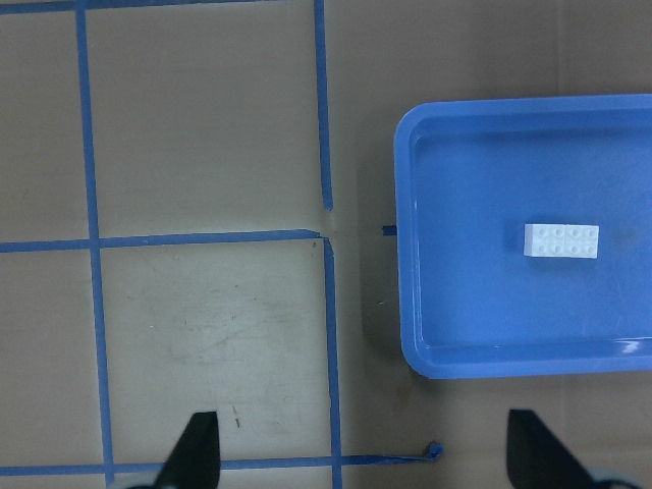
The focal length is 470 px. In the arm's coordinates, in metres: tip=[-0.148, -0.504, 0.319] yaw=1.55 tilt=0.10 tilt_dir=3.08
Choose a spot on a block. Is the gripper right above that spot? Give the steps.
Block: at (546, 239)
Where the gripper would land: (342, 298)
Error right in the picture ~ 0.201 m
Error up in the picture ~ 0.057 m
Picture right, in the arm's axes = (cos(yaw), sin(yaw)) = (cos(1.55), sin(1.55)) = (0.021, 1.000)
Picture up, in the arm's axes = (-sin(yaw), cos(yaw)) = (-1.000, 0.021)
Move = error right * picture right + error up * picture up = 0.201 * (0.021, 1.000) + 0.057 * (-1.000, 0.021) = (-0.053, 0.202) m
New position = tip + move = (-0.148, -0.504) + (-0.053, 0.202) = (-0.201, -0.302) m
Distance to move = sqrt((-0.053)**2 + 0.202**2) = 0.209 m
Lined up (within 0.02 m)? 0.209 >= 0.02, so no
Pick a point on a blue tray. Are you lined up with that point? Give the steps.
Blue tray: at (487, 167)
Where the gripper would land: (342, 298)
Error right in the picture ~ 0.149 m
Error up in the picture ~ 0.131 m
Picture right, in the arm's axes = (cos(yaw), sin(yaw)) = (cos(1.55), sin(1.55)) = (0.021, 1.000)
Picture up, in the arm's axes = (-sin(yaw), cos(yaw)) = (-1.000, 0.021)
Move = error right * picture right + error up * picture up = 0.149 * (0.021, 1.000) + 0.131 * (-1.000, 0.021) = (-0.128, 0.152) m
New position = tip + move = (-0.148, -0.504) + (-0.128, 0.152) = (-0.276, -0.352) m
Distance to move = sqrt((-0.128)**2 + 0.152**2) = 0.199 m
Lined up (within 0.02 m)? 0.199 >= 0.02, so no
